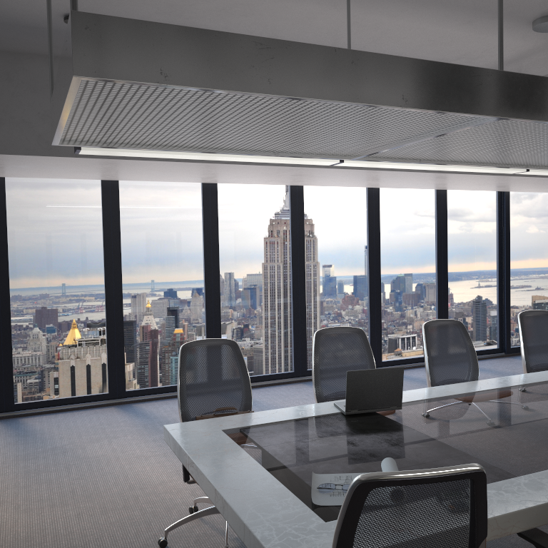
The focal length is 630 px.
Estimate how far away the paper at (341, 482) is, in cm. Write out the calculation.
Edge pixels: (311, 487), (398, 470)
Actual size: about 37.5 cm
Apparent size = sqrt((398 - 311)^2 + (487 - 470)^2) = 89 px
Depth = focal length * actual size / apparent size = 630 * 37.5 / 89 = 265.4 cm
